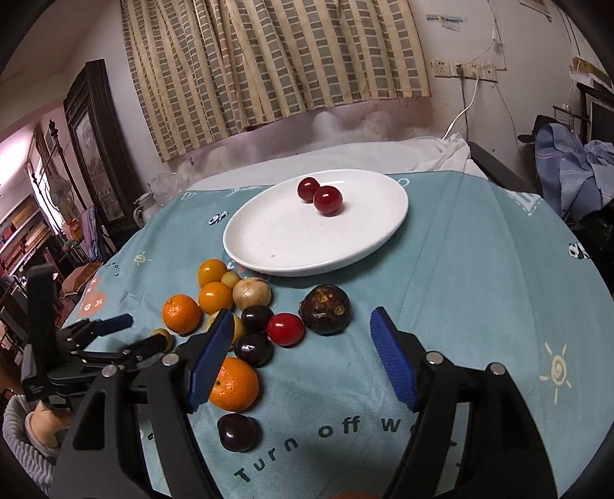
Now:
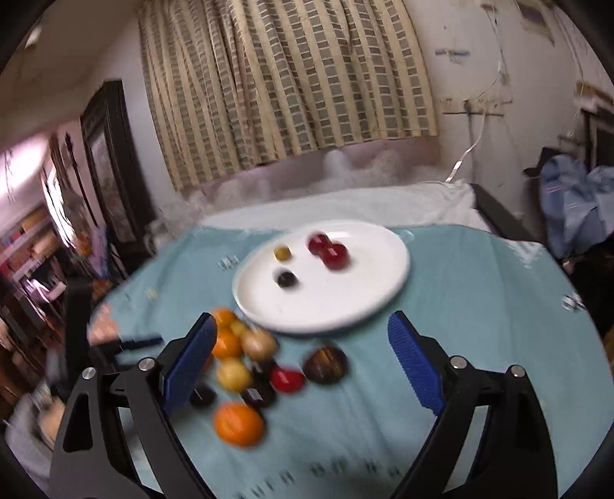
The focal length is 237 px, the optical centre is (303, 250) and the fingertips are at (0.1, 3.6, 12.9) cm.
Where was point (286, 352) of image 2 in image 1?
[281, 299]
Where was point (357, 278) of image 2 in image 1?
[353, 220]
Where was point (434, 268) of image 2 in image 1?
[434, 209]
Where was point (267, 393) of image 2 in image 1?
[262, 344]
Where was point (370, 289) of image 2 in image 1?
[367, 230]
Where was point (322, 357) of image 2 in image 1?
[322, 298]
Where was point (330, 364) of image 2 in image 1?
[331, 305]
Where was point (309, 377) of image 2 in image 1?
[308, 322]
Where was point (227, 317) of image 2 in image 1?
[217, 269]
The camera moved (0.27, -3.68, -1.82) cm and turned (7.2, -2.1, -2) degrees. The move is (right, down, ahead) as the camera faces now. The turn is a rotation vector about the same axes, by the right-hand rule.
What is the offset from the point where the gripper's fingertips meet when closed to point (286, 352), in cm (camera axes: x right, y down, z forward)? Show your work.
Same point in image 1: (281, 299)
Lens distortion: too large to triangulate
Estimated depth ≈ 25.2 cm
Right of the camera ≈ -2.0 cm
Down from the camera ≈ 11.6 cm
Offset = (right, down, depth) − fingertips = (-2.0, 11.6, 25.2) − (0.1, 3.6, 12.9) = (-2.1, 8.0, 12.3) cm
Between the fingers? no
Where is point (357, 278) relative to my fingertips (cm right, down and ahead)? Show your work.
Same point in image 1: (353, 220)
Lens distortion: small
Corrected for the turn = (353, 220) rotated by (-7.2, 2.1, 2) degrees = (362, 252)
Parallax in y = 252 − 278 = -26 px
Pixels from centre = 252 − 250 = 2 px
Depth = (focal length × move down − pixels from centre × move ahead) ÷ parallax = (237 × (-3.68) − 2 × (-1.82)) ÷ (-26) = (-872.16 − (-3.64)) ÷ (-26) = -868.52 ÷ (-26) = 33.4 cm
Right of the camera ≈ 7.8 cm
Down from the camera ≈ 3.9 cm
Offset = (right, down, depth) − fingertips = (7.8, 3.9, 33.4) − (0.1, 3.6, 12.9) = (7.7, 0.3, 20.5) cm
Between the fingers? no
